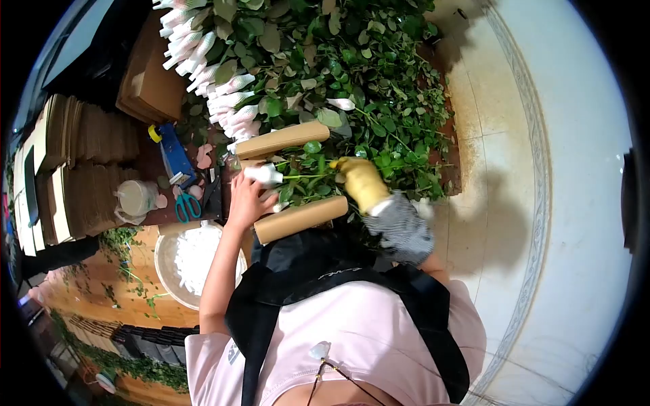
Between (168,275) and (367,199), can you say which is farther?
(168,275)

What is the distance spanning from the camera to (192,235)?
42.37 inches

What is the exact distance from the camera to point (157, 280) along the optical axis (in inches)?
47.03

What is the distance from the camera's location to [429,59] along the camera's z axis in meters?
0.849

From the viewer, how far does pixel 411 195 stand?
649 mm

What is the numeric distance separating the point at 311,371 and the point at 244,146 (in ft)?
1.392

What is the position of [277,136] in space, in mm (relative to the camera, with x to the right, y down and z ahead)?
(-96, -144, 440)

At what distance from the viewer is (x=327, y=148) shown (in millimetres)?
555

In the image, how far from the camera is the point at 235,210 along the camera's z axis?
437mm

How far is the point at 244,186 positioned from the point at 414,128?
22.50 inches

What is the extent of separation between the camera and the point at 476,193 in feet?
2.669

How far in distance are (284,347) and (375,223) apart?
285mm

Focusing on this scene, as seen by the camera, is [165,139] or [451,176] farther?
[451,176]

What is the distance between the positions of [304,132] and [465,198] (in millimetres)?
906

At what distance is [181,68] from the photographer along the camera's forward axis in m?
0.286

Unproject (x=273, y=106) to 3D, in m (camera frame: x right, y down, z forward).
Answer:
(-0.102, -0.205, 0.409)

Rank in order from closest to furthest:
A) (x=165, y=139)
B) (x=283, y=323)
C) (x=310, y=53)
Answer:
1. (x=283, y=323)
2. (x=310, y=53)
3. (x=165, y=139)

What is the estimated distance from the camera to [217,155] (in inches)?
21.64

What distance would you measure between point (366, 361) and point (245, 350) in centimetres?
13.0

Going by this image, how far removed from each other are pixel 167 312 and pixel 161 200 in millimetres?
1380

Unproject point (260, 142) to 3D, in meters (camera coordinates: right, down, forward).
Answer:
(-0.131, -0.128, 0.429)

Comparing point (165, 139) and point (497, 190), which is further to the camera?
point (497, 190)

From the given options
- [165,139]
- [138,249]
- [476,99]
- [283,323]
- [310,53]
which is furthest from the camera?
[138,249]
